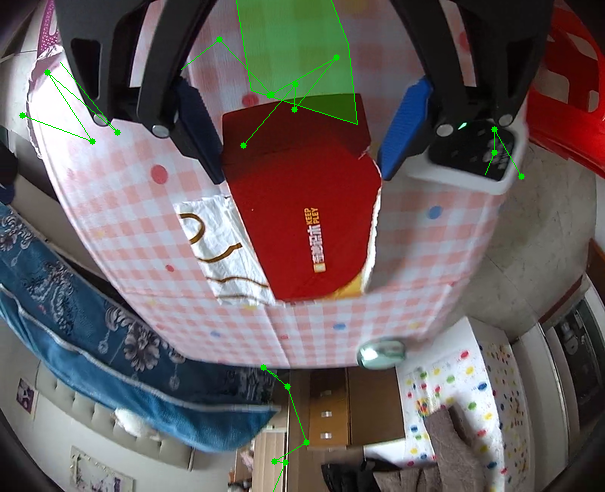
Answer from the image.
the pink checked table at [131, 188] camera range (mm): 141
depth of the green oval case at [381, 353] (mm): 260
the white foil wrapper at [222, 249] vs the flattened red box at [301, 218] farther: white foil wrapper
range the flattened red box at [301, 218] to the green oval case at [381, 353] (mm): 228
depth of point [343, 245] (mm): 145
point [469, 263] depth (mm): 185
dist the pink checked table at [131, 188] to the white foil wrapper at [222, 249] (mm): 89
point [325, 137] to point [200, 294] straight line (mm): 195
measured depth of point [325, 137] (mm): 103
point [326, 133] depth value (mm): 102
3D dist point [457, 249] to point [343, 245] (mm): 114
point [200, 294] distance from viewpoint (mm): 219
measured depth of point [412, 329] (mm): 259
